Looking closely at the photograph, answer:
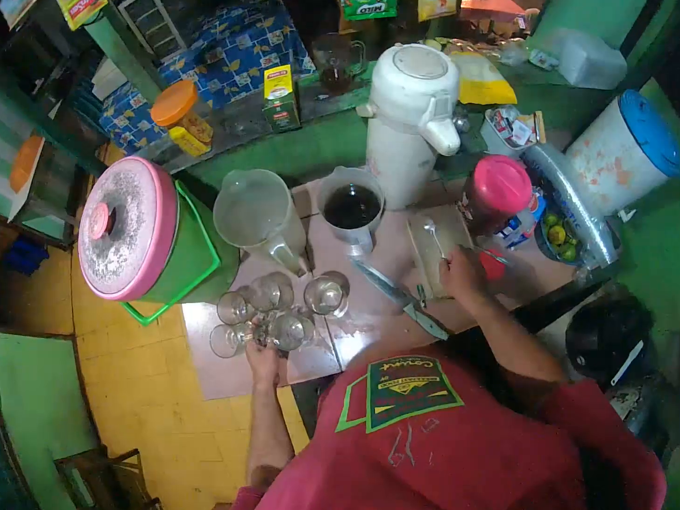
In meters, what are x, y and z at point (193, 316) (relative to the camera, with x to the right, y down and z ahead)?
(-0.401, 0.163, 0.700)

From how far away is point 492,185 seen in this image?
1.604 feet

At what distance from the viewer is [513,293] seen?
27.93 inches

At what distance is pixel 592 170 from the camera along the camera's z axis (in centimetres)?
50.2

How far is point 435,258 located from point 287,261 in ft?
1.004

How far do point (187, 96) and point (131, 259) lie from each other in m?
0.288

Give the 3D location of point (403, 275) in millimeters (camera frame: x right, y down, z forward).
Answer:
(159, 52, 713)

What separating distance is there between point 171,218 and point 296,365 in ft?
1.433

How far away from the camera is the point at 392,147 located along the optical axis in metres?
0.483

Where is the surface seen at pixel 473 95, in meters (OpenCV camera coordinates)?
(0.275, -0.341, 0.493)

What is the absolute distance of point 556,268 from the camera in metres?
0.642

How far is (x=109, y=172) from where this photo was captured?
0.398 metres

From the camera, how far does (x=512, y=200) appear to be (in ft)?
1.568

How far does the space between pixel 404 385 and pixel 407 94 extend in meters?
0.380

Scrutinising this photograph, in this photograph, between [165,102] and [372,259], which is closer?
[165,102]

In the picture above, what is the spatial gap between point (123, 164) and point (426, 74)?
0.527 meters

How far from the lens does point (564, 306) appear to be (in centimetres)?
116.2

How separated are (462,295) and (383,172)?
11.42 inches

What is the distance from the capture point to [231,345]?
63.9 centimetres
